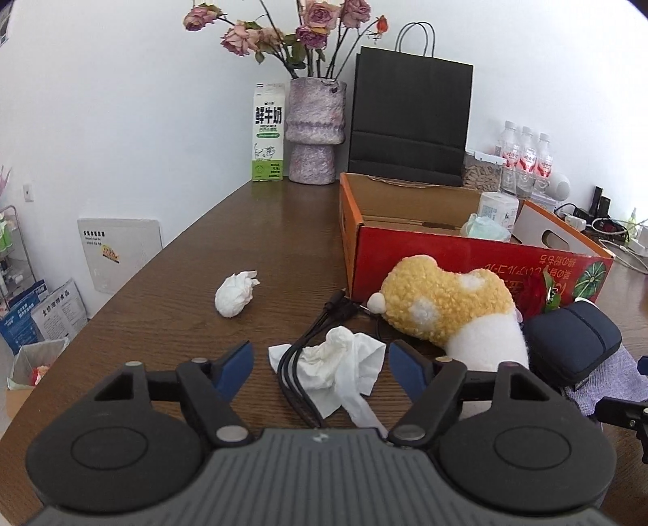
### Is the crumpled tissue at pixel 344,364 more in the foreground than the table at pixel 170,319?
Yes.

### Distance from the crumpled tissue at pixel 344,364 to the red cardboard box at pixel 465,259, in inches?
6 in.

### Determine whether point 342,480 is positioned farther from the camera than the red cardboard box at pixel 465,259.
No.

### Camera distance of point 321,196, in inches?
22 in.

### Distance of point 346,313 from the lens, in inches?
9 in.

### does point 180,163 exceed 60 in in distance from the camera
No.

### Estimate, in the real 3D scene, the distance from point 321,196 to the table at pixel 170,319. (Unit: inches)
16 in.

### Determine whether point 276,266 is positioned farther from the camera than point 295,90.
No.

